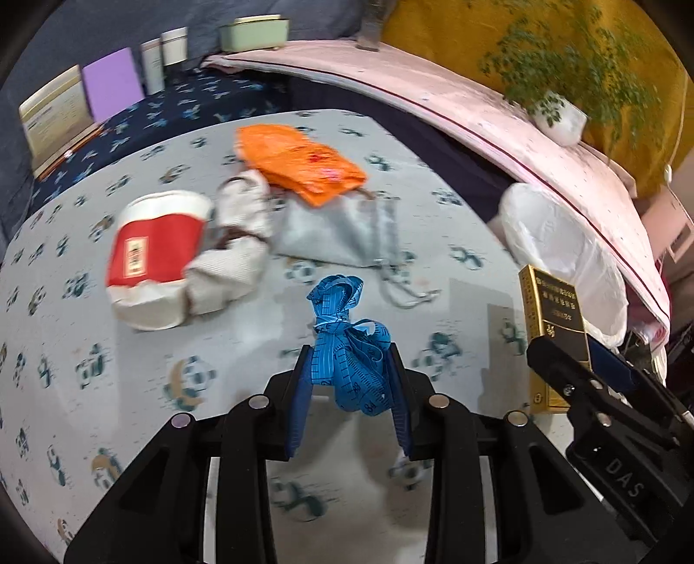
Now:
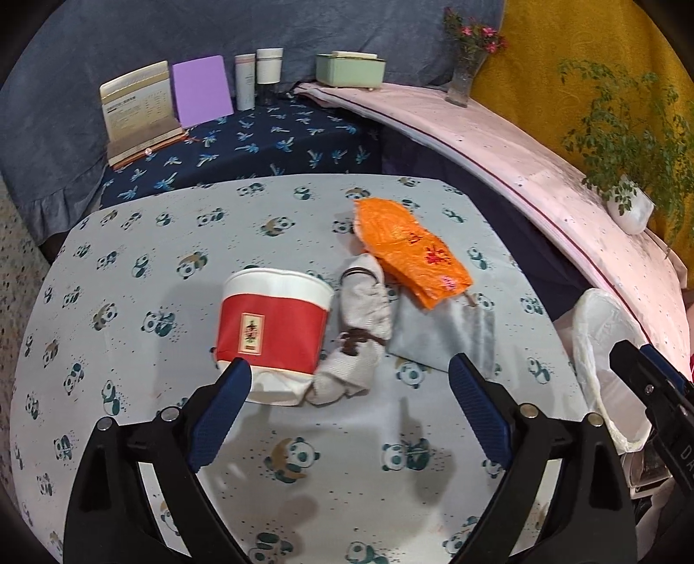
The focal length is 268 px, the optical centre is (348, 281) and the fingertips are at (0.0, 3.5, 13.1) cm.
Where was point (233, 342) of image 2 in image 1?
[119, 269]
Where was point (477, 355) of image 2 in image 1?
[377, 240]
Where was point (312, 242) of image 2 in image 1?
[204, 177]
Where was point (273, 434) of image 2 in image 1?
[167, 358]
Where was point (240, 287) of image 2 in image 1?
[126, 220]
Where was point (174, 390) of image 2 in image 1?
[88, 340]
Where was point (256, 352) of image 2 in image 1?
[140, 272]
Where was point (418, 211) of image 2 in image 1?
[313, 133]
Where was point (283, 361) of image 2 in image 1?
[162, 272]
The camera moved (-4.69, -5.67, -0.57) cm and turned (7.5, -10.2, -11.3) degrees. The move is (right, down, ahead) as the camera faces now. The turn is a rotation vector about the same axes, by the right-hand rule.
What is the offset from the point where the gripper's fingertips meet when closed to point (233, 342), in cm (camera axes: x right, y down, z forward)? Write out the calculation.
Match in image 1: (119, 269)
Lens distortion: too large to triangulate
Depth ≈ 16.0 cm
Right of the camera ≈ -7.5 cm
Down from the camera ≈ 4.0 cm
From the fingertips = (right, down, depth) - fingertips = (-7.5, 4.0, 16.0) - (0.0, 3.5, 13.1) = (-7.5, 0.5, 2.9) cm
Between the fingers? no
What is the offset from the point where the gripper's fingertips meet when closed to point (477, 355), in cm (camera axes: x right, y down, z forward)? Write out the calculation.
Match in image 1: (377, 240)
Lens distortion: too large to triangulate
Depth ≈ 19.5 cm
Right of the camera ≈ 10.6 cm
Down from the camera ≈ 6.0 cm
From the fingertips = (right, down, depth) - fingertips = (10.6, 6.0, 19.5) - (0.0, 3.5, 13.1) = (10.6, 2.5, 6.4) cm
Between the fingers? no
